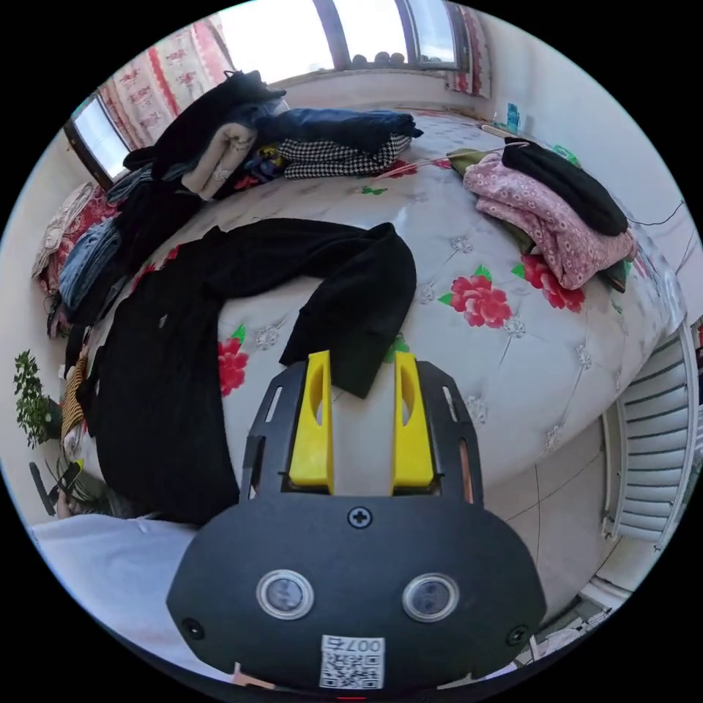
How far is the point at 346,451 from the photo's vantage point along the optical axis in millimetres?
211

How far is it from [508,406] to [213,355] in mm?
413

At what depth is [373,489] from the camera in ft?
0.637

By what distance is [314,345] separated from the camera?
24.6 cm

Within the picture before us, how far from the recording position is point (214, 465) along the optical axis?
0.717ft

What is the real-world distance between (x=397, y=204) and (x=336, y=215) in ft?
0.420

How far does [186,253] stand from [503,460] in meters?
0.777

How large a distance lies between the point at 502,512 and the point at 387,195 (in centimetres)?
58.3

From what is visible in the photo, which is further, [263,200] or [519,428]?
[263,200]

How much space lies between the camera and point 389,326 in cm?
24.1

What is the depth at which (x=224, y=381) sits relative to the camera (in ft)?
0.873

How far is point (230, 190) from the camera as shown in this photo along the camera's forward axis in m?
0.506

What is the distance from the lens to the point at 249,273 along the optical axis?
316 millimetres

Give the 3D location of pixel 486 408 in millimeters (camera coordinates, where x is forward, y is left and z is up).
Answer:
(204, -154, -58)

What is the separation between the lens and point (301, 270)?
0.305 meters

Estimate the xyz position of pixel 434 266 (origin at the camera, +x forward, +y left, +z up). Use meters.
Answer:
(0.284, -0.126, 0.141)

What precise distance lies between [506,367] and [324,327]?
23.5 centimetres

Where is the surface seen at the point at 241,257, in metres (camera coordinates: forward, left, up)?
(0.335, 0.214, 0.193)

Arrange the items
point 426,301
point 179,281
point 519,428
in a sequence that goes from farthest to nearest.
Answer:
point 179,281
point 426,301
point 519,428

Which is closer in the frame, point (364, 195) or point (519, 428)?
point (519, 428)

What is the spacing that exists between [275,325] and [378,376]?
0.164 m

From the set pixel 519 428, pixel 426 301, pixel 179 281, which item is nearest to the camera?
pixel 519 428

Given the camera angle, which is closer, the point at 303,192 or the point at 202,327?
the point at 202,327
